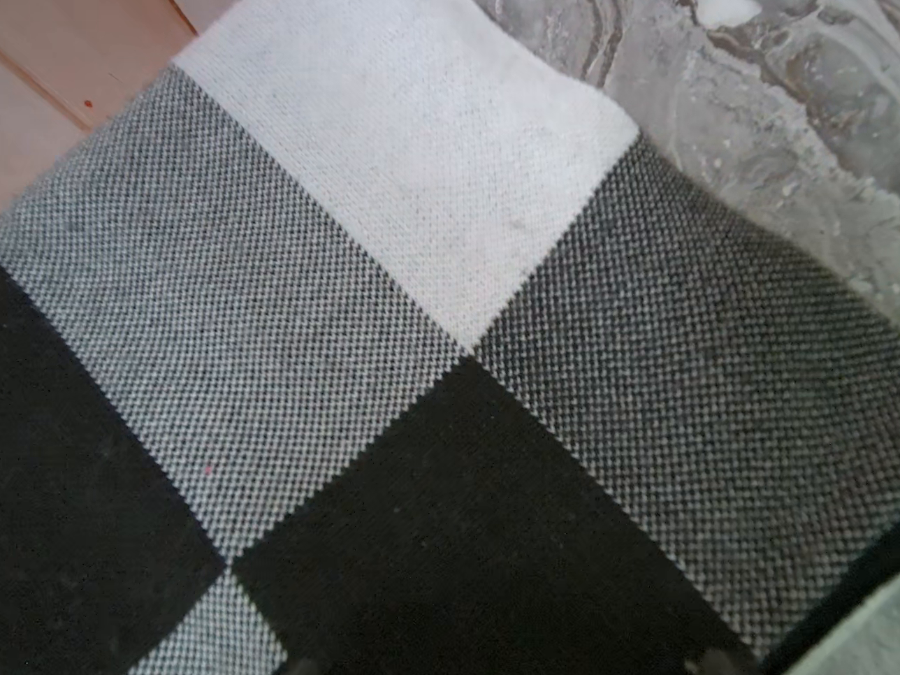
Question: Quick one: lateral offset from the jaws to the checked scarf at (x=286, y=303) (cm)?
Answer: 6.0 left

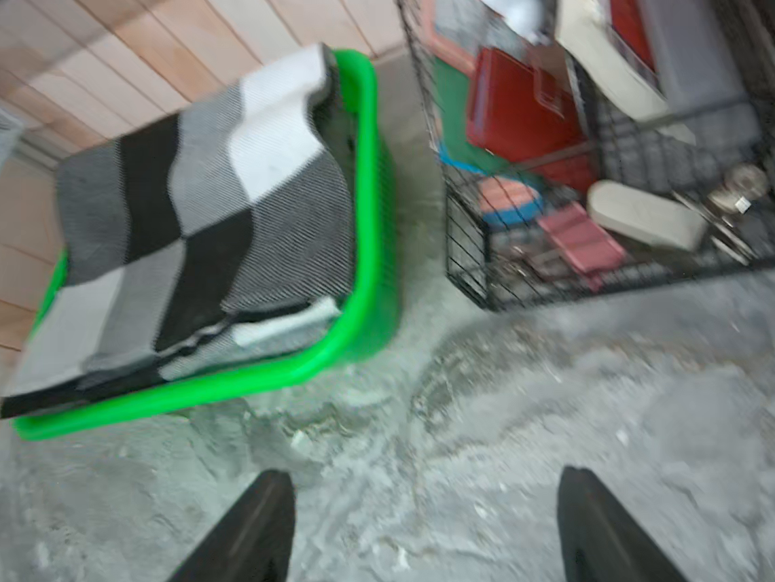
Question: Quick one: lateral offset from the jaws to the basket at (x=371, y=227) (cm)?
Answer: 4.6 left

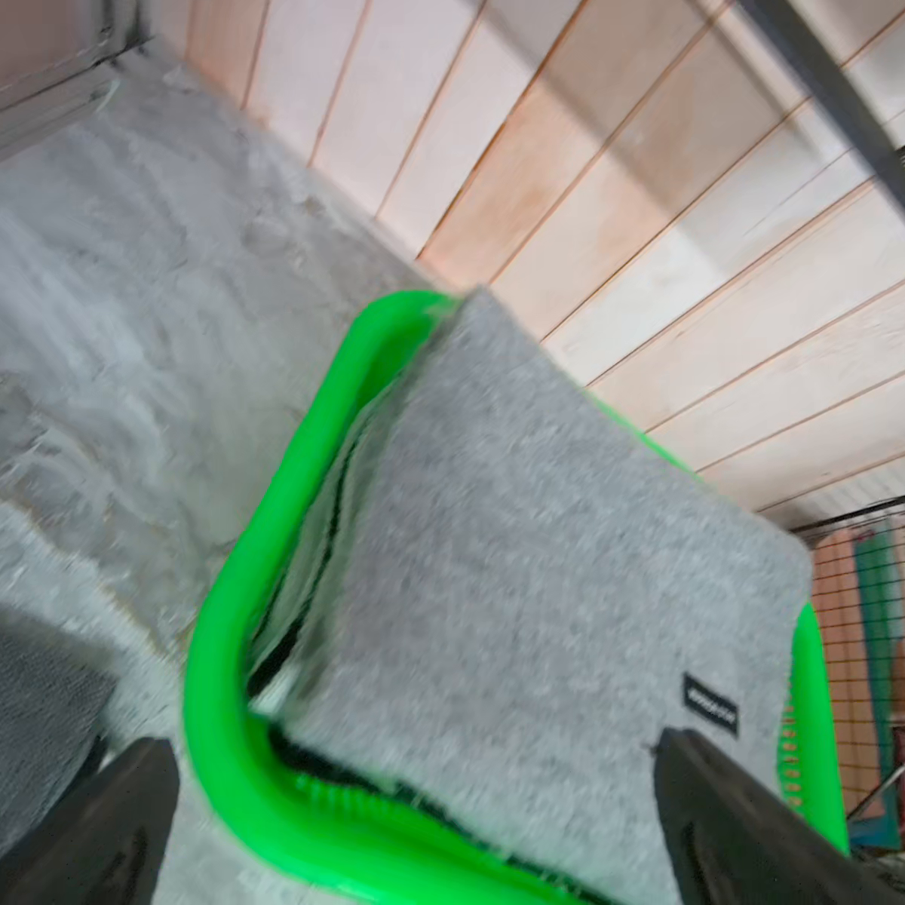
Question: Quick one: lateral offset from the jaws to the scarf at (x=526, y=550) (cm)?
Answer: 5.1 right

